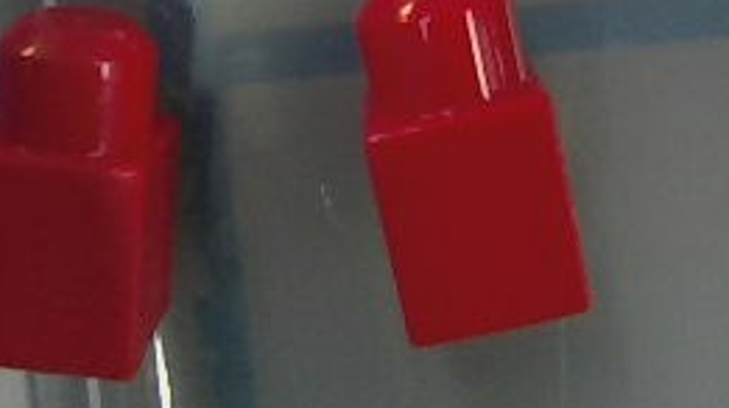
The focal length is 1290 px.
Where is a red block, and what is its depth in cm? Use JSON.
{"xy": [473, 169], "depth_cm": 20.4}
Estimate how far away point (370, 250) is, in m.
0.247
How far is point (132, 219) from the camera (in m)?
0.206
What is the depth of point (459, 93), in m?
0.205
